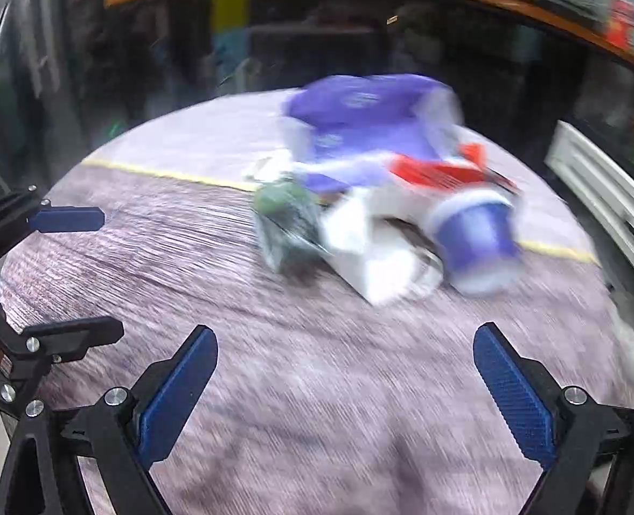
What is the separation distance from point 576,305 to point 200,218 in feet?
1.305

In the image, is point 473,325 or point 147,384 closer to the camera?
point 147,384

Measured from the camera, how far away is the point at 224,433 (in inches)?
7.40

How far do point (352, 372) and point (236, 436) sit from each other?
0.091 meters

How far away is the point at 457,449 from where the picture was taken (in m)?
0.176

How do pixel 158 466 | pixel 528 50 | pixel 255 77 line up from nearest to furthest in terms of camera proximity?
pixel 158 466
pixel 255 77
pixel 528 50

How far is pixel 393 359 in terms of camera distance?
22.9 centimetres

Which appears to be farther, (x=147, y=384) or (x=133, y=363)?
(x=133, y=363)

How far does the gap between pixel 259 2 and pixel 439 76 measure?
1023 mm

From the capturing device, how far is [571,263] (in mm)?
289

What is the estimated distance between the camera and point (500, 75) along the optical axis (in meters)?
1.225

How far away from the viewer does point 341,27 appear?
146.9 cm

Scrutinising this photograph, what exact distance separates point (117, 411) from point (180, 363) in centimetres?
2.6

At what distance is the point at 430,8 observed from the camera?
5.067ft

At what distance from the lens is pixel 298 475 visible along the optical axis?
17.1 centimetres

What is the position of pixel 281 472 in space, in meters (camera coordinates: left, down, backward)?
(0.024, 0.132, -0.172)

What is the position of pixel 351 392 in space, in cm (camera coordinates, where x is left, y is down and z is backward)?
(-2.2, 9.2, -21.2)

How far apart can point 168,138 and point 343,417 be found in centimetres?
48.6

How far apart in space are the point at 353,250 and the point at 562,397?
181mm

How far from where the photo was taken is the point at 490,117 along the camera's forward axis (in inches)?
54.22

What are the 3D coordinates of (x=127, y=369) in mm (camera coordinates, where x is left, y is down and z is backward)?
(146, 87, -214)

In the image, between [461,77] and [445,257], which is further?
[461,77]

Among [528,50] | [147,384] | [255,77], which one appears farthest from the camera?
[528,50]
